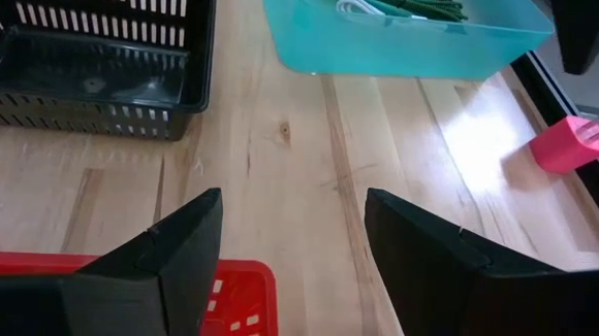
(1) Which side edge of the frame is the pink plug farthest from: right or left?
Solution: left
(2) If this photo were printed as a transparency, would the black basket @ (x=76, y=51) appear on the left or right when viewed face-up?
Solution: left
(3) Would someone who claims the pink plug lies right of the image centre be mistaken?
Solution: no
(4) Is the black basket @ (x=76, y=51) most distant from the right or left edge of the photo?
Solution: right
